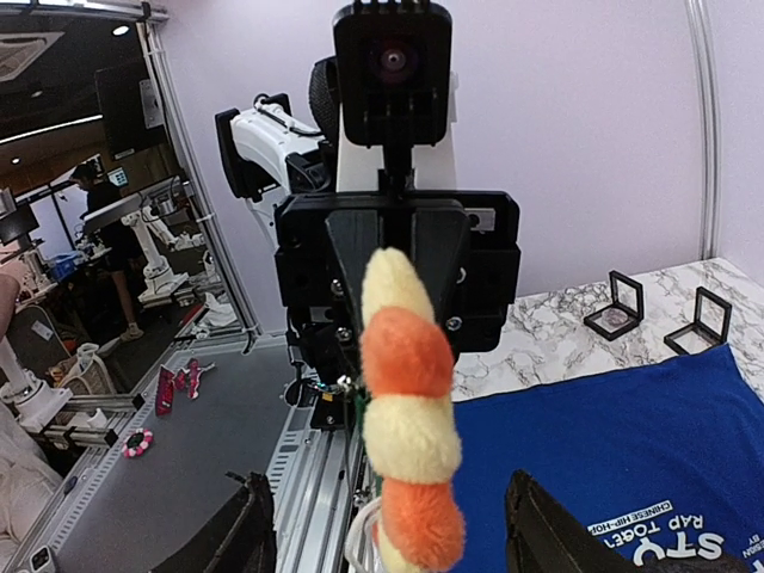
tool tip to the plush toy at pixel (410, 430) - 52 mm.
